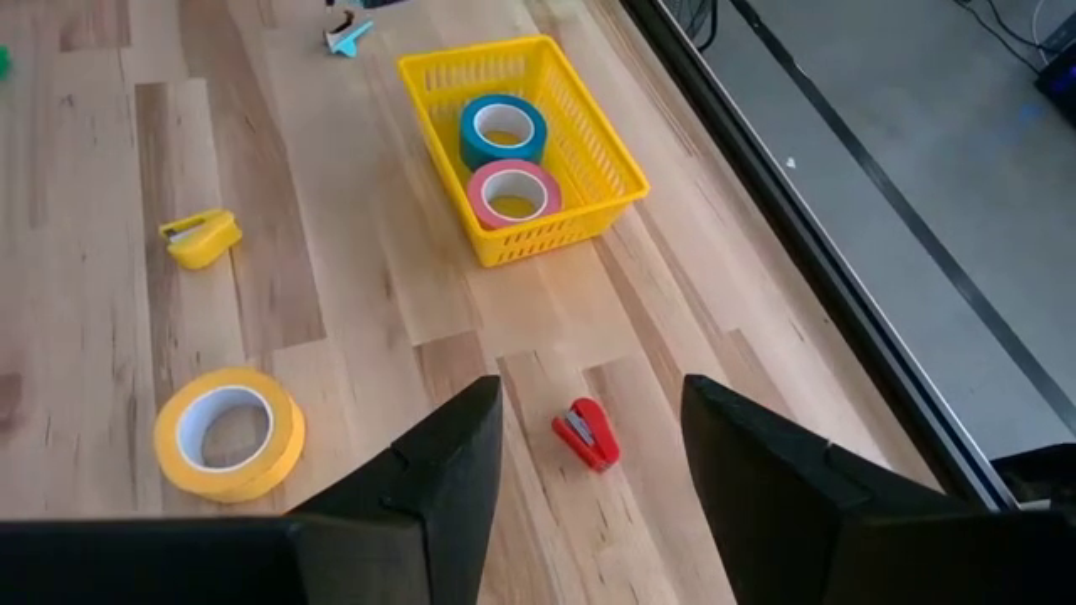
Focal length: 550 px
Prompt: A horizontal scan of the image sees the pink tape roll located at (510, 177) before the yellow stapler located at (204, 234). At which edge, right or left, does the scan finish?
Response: left

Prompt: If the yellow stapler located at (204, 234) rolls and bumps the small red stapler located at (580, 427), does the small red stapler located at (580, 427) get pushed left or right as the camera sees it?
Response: right

